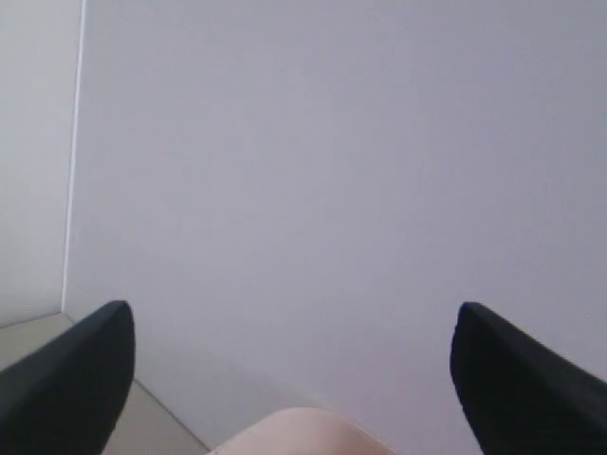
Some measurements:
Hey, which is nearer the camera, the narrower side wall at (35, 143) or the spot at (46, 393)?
the spot at (46, 393)
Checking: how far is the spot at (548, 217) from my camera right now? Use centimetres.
30.3 centimetres
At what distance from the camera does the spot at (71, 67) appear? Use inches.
24.1 inches
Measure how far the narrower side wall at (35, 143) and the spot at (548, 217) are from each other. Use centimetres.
59.1 centimetres
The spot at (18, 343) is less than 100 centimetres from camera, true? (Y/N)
Y
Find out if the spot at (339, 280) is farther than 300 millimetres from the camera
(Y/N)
Y
